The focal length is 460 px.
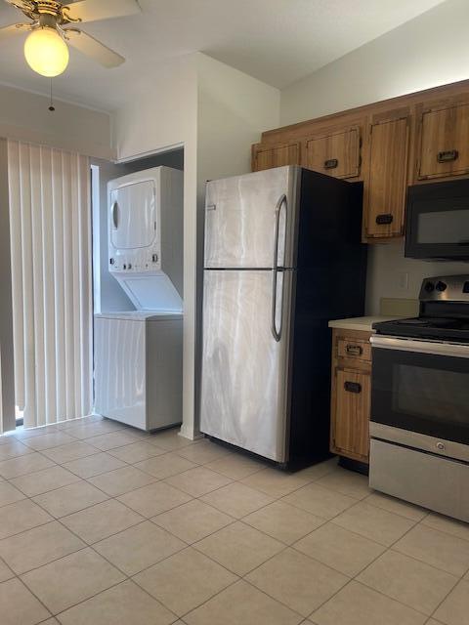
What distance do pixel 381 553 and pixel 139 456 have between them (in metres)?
1.59

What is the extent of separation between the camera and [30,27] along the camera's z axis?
2023 mm

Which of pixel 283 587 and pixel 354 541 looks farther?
pixel 354 541

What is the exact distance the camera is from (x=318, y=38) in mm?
3039

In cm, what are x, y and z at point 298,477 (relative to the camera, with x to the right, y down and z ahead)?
(37, 95, 268)

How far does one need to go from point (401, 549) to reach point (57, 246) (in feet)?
9.84

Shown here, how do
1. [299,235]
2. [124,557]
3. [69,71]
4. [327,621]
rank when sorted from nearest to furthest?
[327,621], [124,557], [299,235], [69,71]

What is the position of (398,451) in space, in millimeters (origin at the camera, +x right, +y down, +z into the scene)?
(831, 707, 2346)

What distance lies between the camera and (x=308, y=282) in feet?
8.77

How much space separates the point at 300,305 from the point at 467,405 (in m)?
0.98

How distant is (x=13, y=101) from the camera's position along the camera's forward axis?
3.27 metres

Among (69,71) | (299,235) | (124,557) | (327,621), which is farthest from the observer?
(69,71)

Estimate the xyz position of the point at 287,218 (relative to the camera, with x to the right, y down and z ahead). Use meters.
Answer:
(0.29, -0.52, 2.55)

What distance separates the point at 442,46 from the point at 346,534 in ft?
9.21

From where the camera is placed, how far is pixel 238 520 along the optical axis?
2.17 m

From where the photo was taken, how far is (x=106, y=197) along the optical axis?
3.89 m

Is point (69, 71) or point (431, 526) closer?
point (431, 526)

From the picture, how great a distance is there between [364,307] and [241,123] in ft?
5.31

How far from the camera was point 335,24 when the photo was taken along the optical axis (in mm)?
2902

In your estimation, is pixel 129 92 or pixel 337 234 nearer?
pixel 337 234

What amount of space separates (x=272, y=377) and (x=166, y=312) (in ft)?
4.39

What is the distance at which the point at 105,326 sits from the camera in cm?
361

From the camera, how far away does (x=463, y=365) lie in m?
2.11
